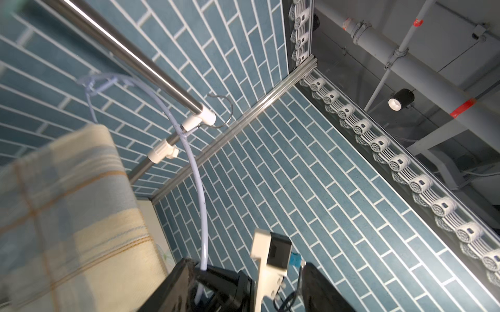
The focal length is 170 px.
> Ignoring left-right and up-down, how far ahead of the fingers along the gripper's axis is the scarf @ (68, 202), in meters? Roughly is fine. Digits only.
0.12
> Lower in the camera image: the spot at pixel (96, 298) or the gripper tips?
the spot at pixel (96, 298)
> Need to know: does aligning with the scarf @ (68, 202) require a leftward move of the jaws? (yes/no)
yes
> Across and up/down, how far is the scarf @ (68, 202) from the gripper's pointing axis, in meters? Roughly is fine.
0.22 left, then 0.05 down
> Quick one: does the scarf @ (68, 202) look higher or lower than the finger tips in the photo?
higher
